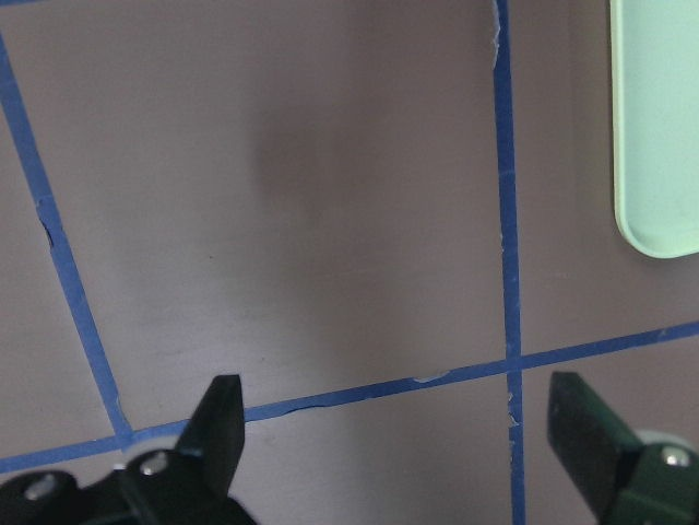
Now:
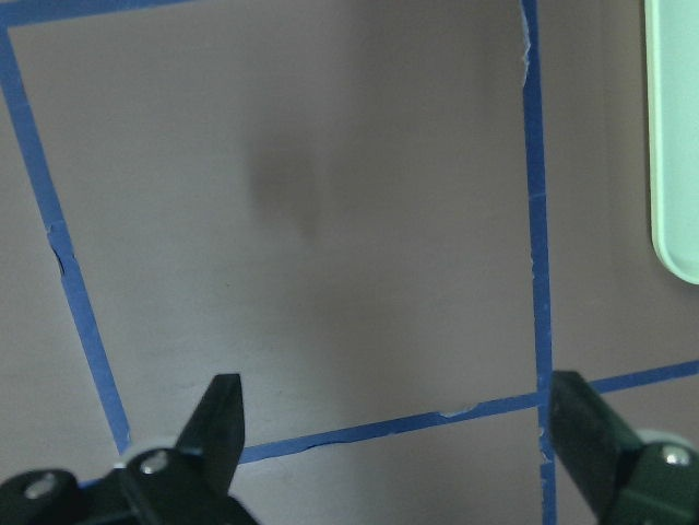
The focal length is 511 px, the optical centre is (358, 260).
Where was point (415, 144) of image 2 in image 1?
[390, 123]
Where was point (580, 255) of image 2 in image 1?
[547, 230]
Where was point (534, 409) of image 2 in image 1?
[503, 375]
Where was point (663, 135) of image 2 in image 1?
[626, 115]
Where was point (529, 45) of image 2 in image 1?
[499, 28]
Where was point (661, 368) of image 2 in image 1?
[623, 337]
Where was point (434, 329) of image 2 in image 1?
[408, 300]
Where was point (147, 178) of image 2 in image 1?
[132, 154]
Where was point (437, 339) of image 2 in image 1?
[411, 309]
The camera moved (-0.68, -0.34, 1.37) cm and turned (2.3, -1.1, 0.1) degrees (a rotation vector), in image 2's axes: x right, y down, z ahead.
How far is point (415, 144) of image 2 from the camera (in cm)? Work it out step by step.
In image 1: (390, 123)
Lens distortion: small
Without the rotation = (390, 123) rotated by (-2.3, 1.1, -0.1) degrees = (399, 145)
Parallax in x = 399 − 415 = -16 px
Pixels from centre = 399 − 358 = 41 px
Depth = (focal length × move right − pixels from centre × move ahead) ÷ parallax = (511 × (-0.68) − 41 × 1.37) ÷ (-16) = (-347.48 − 56.17) ÷ (-16) = -403.65 ÷ (-16) = 25.2 cm
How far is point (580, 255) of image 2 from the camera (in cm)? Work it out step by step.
In image 1: (547, 230)
Lens distortion: small
Without the rotation = (547, 230) rotated by (-2.3, 1.1, -0.1) degrees = (558, 250)
Parallax in x = 558 − 580 = -22 px
Pixels from centre = 558 − 358 = 200 px
Depth = (focal length × move right − pixels from centre × move ahead) ÷ parallax = (511 × (-0.68) − 200 × 1.37) ÷ (-22) = (-347.48 − 274) ÷ (-22) = -621.48 ÷ (-22) = 28.2 cm
